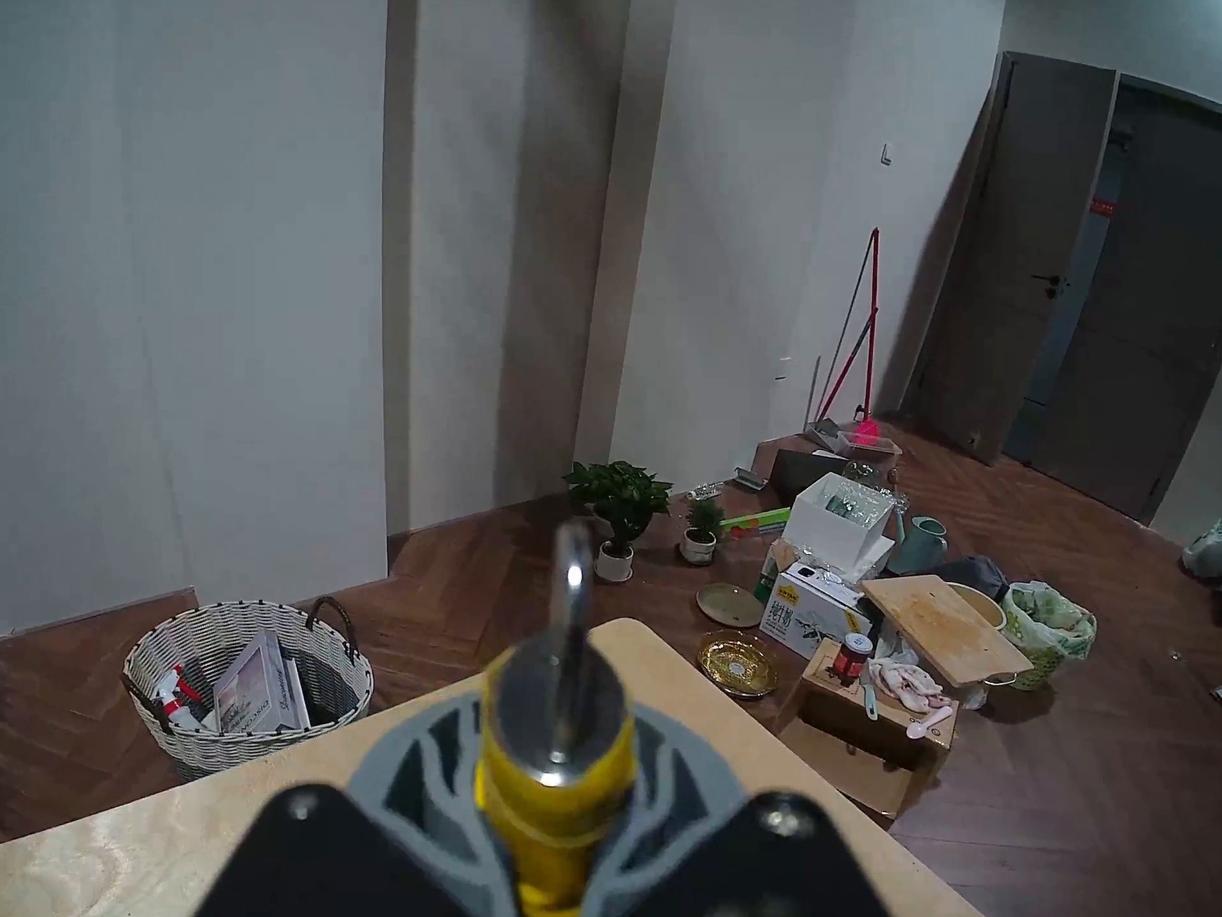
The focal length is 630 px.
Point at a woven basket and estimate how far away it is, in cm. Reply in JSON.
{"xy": [213, 633], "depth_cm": 110.4}
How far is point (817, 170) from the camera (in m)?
2.046
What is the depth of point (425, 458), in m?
1.889
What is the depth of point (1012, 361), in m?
2.917
